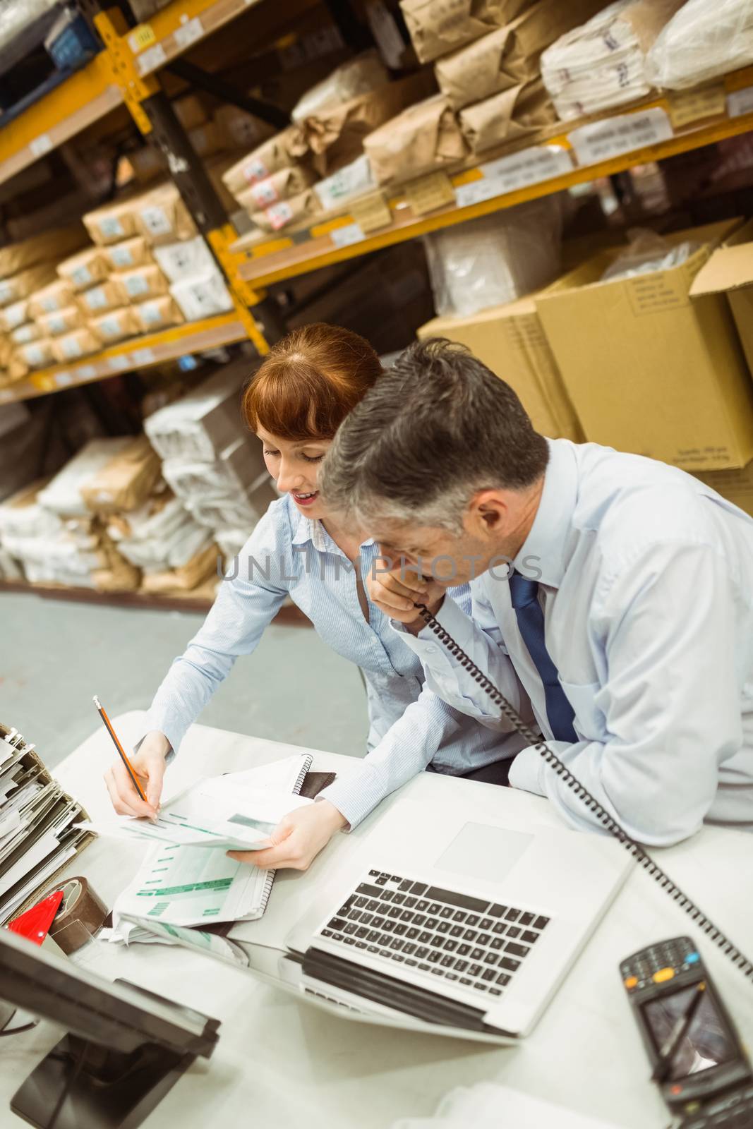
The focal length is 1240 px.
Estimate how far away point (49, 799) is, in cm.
168.0
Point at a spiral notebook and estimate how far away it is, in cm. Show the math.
Position in the image: (205, 869)
Endpoints: (126, 942), (312, 759)
Apparent span = √((312 - 126)² + (942 - 759)²) = 261 px
Real span ≈ 31.3 cm
Distance from the camera = focal length × real span / apparent span = 1240 × 31.3 / 261 = 148.7 cm
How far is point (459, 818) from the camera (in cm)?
146.2
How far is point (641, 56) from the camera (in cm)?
181.1
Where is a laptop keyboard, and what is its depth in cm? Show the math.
Position in the image: (437, 931)
Endpoints: (340, 909), (530, 950)
Apparent span = √((530 - 340)² + (950 - 909)²) = 194 px
Real span ≈ 20.7 cm
Distance from the camera = focal length × real span / apparent span = 1240 × 20.7 / 194 = 132.3 cm
